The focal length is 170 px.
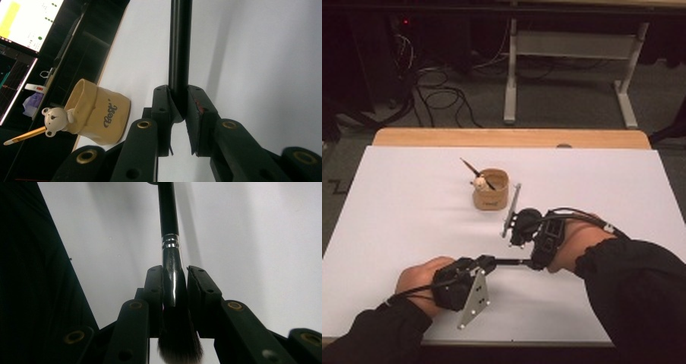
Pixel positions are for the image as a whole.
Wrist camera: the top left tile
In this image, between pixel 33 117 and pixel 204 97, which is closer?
pixel 204 97

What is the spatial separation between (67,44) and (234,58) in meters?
1.39

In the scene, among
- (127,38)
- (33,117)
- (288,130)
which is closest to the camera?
(288,130)

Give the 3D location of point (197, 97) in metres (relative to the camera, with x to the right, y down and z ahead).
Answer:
(0.020, 0.003, 0.089)

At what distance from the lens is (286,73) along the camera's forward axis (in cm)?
11.4

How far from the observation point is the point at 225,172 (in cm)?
6.4

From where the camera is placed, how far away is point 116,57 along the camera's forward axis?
41.3 cm

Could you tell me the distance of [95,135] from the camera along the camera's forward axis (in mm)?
226

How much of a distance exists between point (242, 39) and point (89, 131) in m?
0.21

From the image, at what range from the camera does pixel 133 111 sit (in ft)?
0.82

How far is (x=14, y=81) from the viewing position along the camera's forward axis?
4.313 ft

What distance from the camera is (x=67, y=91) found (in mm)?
1558

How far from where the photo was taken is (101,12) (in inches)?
80.61

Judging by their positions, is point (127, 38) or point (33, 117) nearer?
point (127, 38)

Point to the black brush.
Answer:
(178, 45)

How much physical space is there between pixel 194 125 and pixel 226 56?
0.10m

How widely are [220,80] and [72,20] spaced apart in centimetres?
181.5

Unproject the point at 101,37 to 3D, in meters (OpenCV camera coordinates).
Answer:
(-0.642, -0.577, 1.758)
